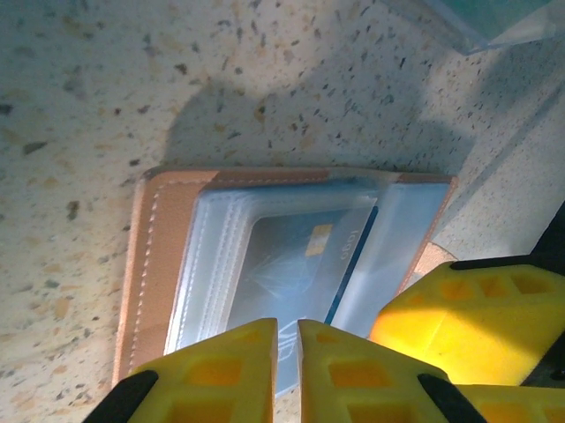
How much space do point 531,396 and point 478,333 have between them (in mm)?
30

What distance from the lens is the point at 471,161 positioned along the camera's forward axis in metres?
0.194

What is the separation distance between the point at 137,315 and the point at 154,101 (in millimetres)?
52

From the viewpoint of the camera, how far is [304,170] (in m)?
0.103

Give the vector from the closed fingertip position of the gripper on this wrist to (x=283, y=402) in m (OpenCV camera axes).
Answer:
(-0.001, 0.070, 0.092)

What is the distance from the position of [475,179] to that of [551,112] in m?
0.099

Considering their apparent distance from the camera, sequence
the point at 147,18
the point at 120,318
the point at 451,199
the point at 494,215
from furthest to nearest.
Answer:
the point at 494,215 > the point at 451,199 > the point at 120,318 > the point at 147,18

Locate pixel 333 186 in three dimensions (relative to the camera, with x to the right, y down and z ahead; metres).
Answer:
(0.016, -0.008, 0.105)

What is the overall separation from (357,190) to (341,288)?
0.142 ft

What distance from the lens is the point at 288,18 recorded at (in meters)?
0.078

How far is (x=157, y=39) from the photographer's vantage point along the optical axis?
2.49 inches

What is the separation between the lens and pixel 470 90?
0.496 ft

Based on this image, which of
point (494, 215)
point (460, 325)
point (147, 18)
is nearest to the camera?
point (147, 18)

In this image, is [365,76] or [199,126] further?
[365,76]

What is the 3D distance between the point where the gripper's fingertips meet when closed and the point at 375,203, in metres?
0.056

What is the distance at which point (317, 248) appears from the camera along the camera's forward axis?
10.8 centimetres

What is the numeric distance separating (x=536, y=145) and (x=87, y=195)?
312 millimetres

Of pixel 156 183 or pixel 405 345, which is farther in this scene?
pixel 405 345

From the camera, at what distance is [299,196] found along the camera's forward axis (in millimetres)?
93

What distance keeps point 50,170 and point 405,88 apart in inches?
4.30

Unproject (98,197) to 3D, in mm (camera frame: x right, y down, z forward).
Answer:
(-38, -3, 70)

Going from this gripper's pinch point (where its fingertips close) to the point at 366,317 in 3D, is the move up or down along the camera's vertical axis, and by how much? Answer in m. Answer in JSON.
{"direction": "down", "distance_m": 0.019}

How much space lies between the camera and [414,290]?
12.0 cm

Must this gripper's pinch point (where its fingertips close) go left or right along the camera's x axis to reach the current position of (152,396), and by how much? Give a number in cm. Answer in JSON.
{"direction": "left", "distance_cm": 2.3}

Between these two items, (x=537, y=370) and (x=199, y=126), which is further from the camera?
(x=537, y=370)

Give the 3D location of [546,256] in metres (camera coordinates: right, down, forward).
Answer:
(0.096, 0.016, 0.124)

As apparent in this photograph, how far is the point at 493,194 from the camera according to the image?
255 millimetres
